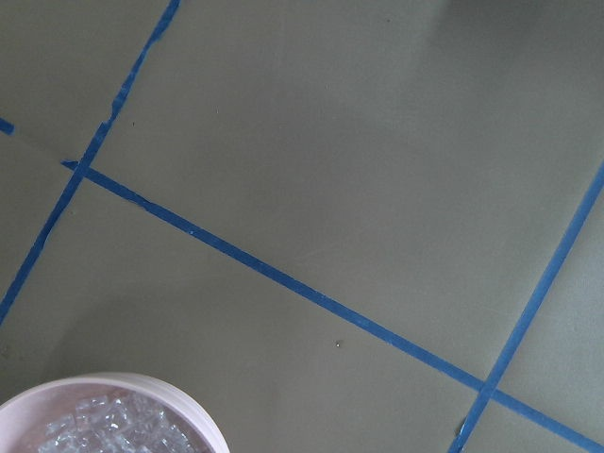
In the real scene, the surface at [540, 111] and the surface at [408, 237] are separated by 15.8 centimeters, point to point.
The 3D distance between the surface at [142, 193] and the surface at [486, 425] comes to 35.7 centimeters.
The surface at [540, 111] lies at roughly 37.7 centimeters from the camera.
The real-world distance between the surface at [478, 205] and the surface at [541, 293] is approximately 9.3 centimeters.
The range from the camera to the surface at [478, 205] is 37.6 centimeters.
